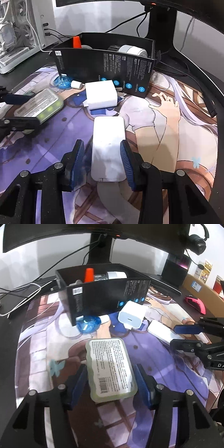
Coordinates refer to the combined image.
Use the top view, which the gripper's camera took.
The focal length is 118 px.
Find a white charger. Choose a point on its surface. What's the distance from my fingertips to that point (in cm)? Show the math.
Where the fingertips would meet: at (103, 146), depth ≈ 12.9 cm
White charger: at (101, 94), depth ≈ 16.1 cm
Ahead = object depth - fingertip depth = 16.1 - 12.9 = 3.2 cm
Right of the fingertips ≈ -0.2 cm
Down from the fingertips ≈ -6.3 cm
Total distance = √(ahead² + right² + down²) = √(3.2² + (-0.2)² + (-6.3)²) = 7.1 cm
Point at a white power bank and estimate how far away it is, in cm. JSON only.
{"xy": [108, 148], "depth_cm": 13.2}
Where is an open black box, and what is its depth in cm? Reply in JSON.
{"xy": [106, 66], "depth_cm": 17.0}
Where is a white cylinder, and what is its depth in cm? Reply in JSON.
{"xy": [132, 50], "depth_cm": 18.8}
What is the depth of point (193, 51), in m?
0.344
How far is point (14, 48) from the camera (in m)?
0.370
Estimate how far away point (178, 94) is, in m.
0.196
